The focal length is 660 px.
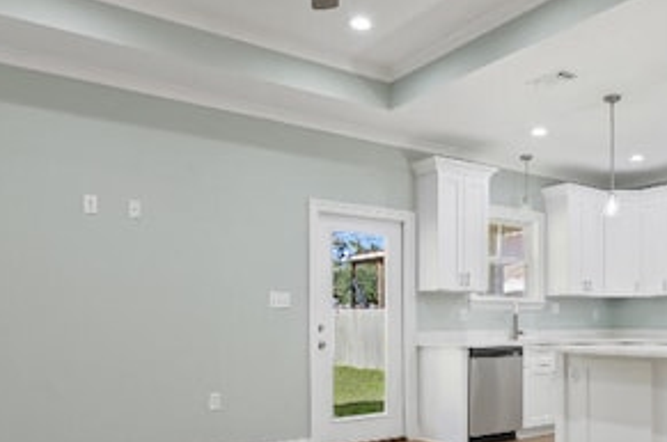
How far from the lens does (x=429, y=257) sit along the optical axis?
610cm

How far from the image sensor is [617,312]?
7.49 metres

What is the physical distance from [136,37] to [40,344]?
81.5 inches

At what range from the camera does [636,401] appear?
402cm

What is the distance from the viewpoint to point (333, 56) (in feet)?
17.2

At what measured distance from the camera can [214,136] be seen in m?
5.47

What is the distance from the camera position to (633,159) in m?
6.66

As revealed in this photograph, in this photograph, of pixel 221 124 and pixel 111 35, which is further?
pixel 221 124

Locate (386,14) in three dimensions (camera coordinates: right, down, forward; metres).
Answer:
(0.38, -1.31, 4.51)

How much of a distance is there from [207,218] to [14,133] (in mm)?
1287

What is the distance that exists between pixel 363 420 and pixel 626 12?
3.94 meters

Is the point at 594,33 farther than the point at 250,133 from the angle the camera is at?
No

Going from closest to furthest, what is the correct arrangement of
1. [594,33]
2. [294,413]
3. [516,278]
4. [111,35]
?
[594,33] → [111,35] → [294,413] → [516,278]

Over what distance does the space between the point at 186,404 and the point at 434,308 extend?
246 centimetres

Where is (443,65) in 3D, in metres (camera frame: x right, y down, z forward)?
(0.83, -1.11, 4.90)

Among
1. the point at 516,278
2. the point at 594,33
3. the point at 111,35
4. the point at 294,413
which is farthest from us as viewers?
the point at 516,278

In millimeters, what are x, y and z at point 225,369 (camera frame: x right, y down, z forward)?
(-796, 1170, 5227)

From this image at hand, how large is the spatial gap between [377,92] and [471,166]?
4.26 feet

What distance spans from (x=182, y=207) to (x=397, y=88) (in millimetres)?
1896

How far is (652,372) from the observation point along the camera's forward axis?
3.92 m

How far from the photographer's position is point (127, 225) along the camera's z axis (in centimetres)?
507

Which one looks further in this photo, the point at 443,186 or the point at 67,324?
the point at 443,186

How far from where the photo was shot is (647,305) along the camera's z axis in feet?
23.5
